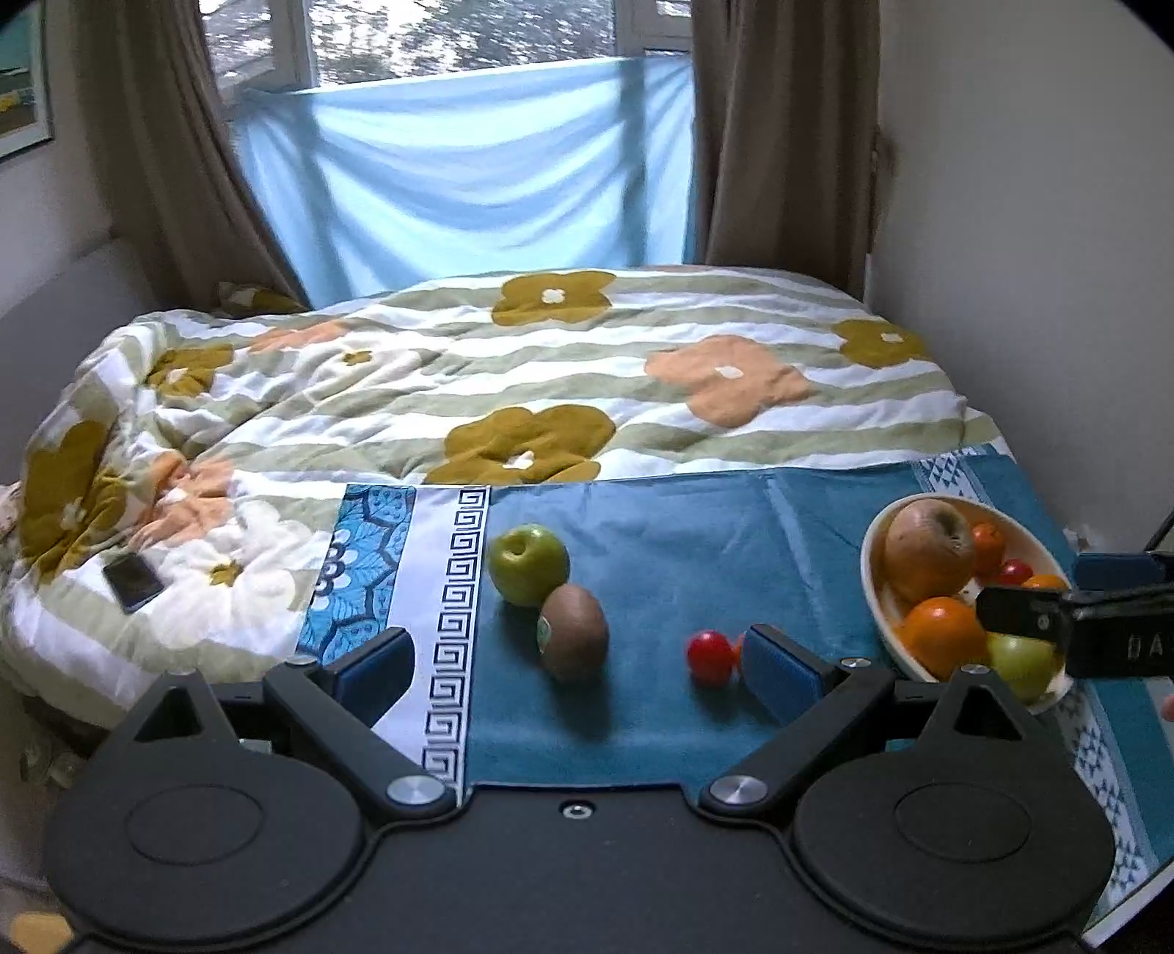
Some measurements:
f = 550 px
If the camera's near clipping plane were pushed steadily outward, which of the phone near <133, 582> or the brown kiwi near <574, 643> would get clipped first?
The brown kiwi.
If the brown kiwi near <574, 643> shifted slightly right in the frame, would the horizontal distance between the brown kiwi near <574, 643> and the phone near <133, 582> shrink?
No.
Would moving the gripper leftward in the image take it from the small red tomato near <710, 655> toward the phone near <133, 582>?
Yes.
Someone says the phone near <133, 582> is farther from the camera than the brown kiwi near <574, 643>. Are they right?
Yes.
